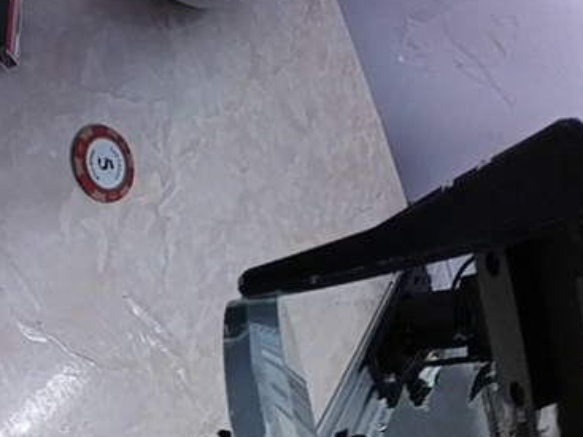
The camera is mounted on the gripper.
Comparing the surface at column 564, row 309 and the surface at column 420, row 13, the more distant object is the surface at column 420, row 13.
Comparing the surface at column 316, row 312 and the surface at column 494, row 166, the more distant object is the surface at column 316, row 312.
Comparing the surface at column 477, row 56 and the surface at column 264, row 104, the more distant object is the surface at column 477, row 56.
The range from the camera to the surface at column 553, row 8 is 566 mm.
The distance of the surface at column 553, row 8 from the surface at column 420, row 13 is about 162 mm.
